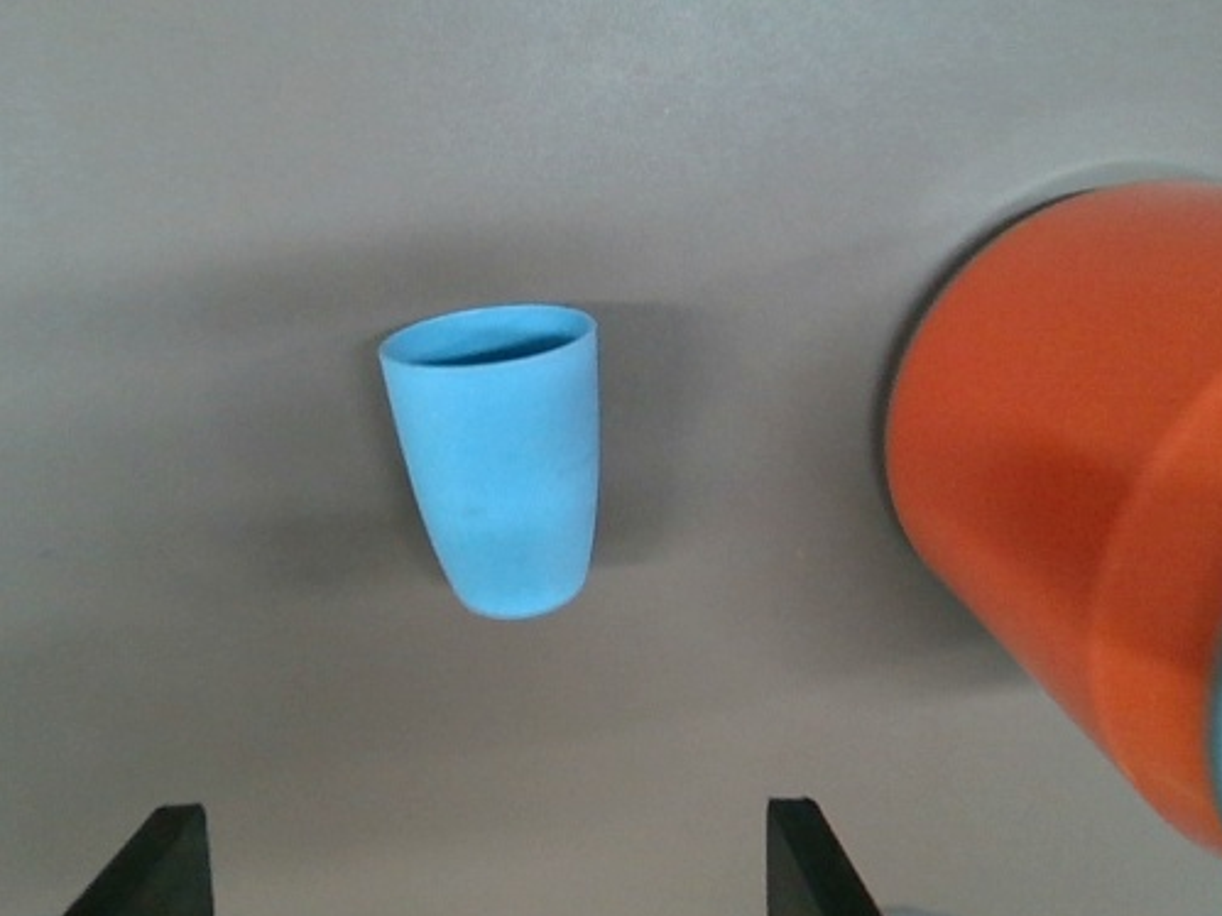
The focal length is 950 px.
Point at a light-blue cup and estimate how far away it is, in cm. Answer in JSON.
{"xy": [493, 395], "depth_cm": 30.8}
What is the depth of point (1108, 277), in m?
0.27
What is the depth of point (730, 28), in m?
0.34
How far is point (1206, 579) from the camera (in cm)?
20.2
